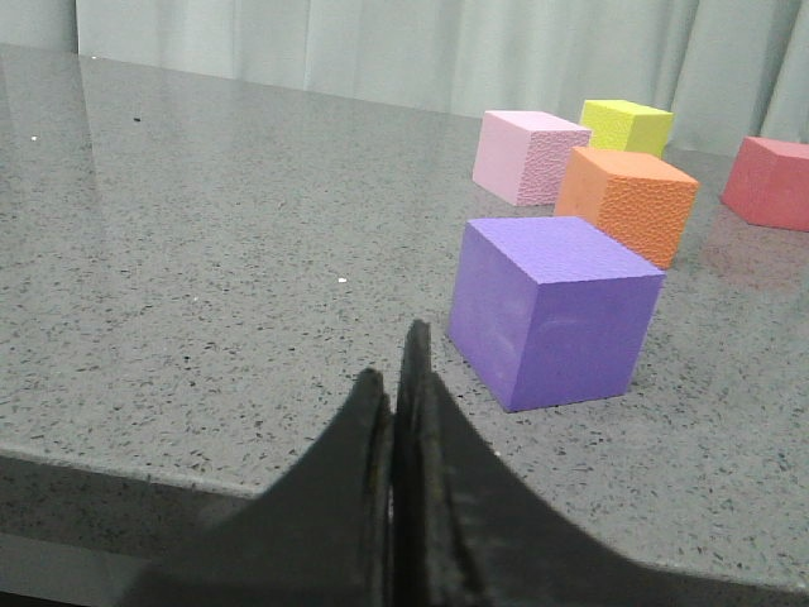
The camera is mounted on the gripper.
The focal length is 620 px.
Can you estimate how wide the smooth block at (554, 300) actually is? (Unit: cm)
8.3 centimetres
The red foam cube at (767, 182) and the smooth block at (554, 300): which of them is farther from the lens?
the red foam cube
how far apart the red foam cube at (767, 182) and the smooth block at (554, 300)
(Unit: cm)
36.9 centimetres
